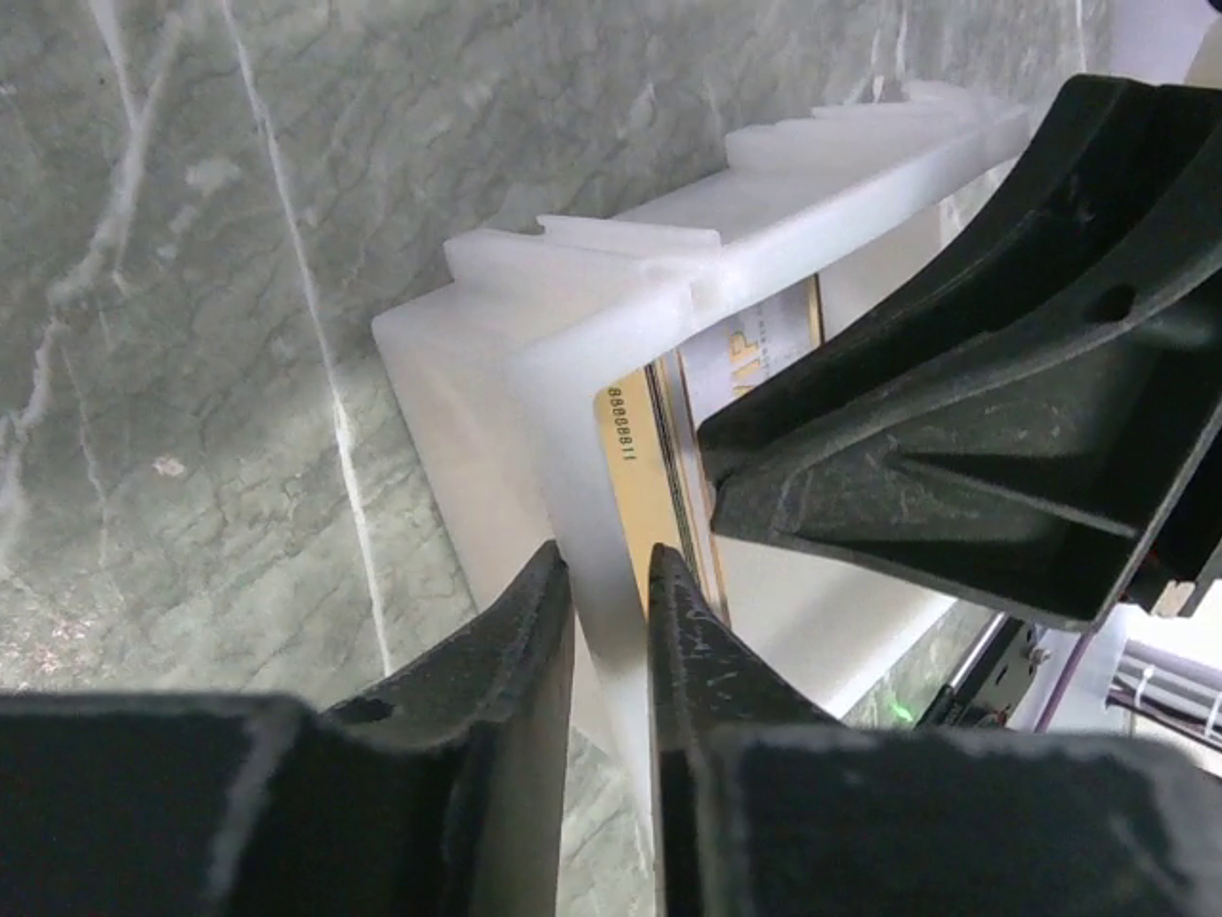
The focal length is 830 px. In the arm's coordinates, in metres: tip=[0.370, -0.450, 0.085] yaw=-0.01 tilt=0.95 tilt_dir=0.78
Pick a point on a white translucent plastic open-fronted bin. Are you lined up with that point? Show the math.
White translucent plastic open-fronted bin: pixel (508, 482)
Going straight down, the gripper lands at: (498, 510)
Gap right in the picture ≈ -0.002 m
Gap up in the picture ≈ 0.009 m
Picture right, in the arm's axes = (cos(yaw), sin(yaw)) = (cos(-0.01), sin(-0.01)) = (1.000, -0.010)
Picture up, in the arm's axes = (-sin(yaw), cos(yaw)) = (0.010, 1.000)
Move = gap right * picture right + gap up * picture up = -0.002 * (1.000, -0.010) + 0.009 * (0.010, 1.000) = (-0.002, 0.009) m
Goal = tip + move = (0.370, -0.450) + (-0.002, 0.009) = (0.368, -0.441) m
Length of the move = sqrt((-0.002)^2 + 0.009^2) = 0.009 m
Lined up (within 0.02 m)? 0.009 < 0.02, so yes
